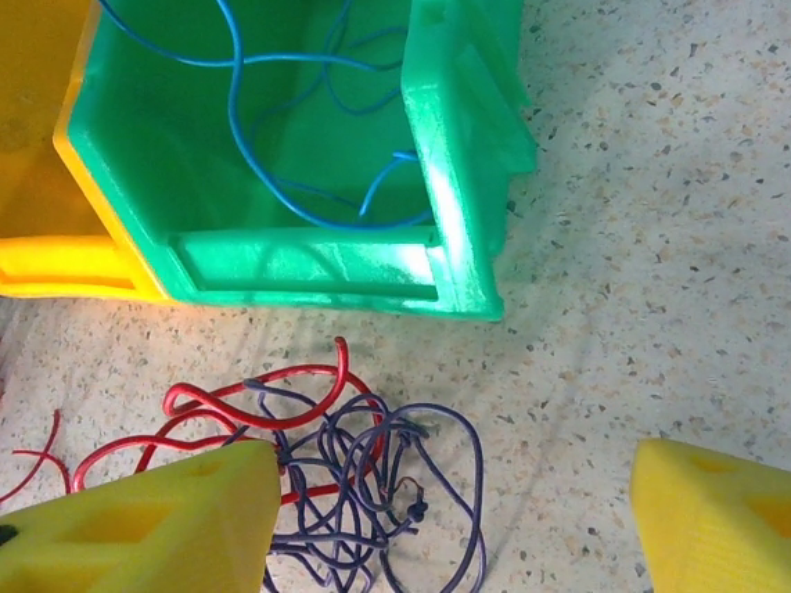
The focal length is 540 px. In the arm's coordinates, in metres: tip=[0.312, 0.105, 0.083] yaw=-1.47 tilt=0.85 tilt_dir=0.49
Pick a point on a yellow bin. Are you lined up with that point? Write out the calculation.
Yellow bin: at (65, 245)
Spot straight below the gripper: (553, 456)
Error right in the picture ≈ -0.170 m
Error up in the picture ≈ 0.077 m
Picture right, in the arm's axes = (cos(yaw), sin(yaw)) = (cos(-1.47), sin(-1.47)) = (0.101, -0.995)
Picture up, in the arm's axes = (-sin(yaw), cos(yaw)) = (0.995, 0.101)
Move = error right × picture right + error up × picture up = -0.170 × (0.101, -0.995) + 0.077 × (0.995, 0.101) = (0.059, 0.177) m
Goal = tip + move = (0.312, 0.105) + (0.059, 0.177) = (0.371, 0.282) m
Length of the move = √(0.059² + 0.177²) = 0.187 m
Lined up (within 0.02 m)? 0.187 ≥ 0.02, so no
